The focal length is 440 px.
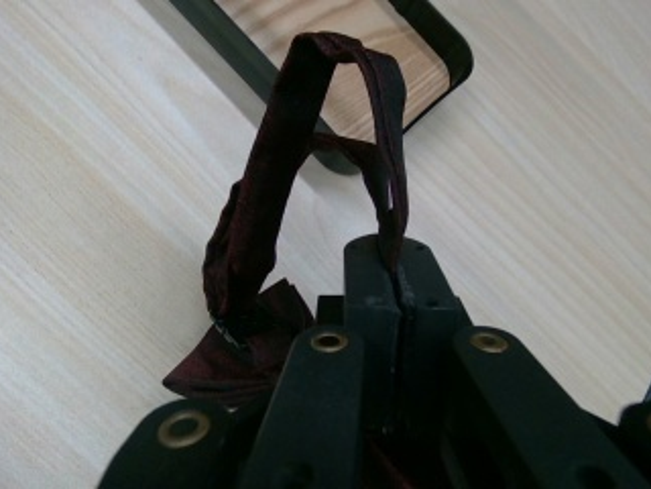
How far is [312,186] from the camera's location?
22.1 centimetres

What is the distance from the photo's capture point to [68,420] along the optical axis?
173 millimetres

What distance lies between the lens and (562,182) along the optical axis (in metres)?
0.26

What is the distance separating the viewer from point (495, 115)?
0.26m

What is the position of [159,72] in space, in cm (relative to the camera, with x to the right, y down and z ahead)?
(-8.0, -8.3, 21.6)

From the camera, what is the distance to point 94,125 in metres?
0.20

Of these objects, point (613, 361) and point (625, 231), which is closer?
point (613, 361)

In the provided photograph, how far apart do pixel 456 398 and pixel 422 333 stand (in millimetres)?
13

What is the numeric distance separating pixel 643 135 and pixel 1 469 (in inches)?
15.30

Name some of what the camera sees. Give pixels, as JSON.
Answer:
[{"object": "dark maroon bow tie", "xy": [265, 216]}]

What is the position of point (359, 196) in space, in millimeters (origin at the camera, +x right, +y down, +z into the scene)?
(17, -25, 227)

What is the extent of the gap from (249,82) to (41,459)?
18.3 cm

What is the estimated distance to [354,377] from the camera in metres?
0.06

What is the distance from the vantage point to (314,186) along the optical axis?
8.73 inches

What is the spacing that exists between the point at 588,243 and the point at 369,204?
14.0 centimetres

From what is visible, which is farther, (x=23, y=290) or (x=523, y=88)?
(x=523, y=88)

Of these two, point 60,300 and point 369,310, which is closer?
point 369,310

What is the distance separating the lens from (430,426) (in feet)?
0.27
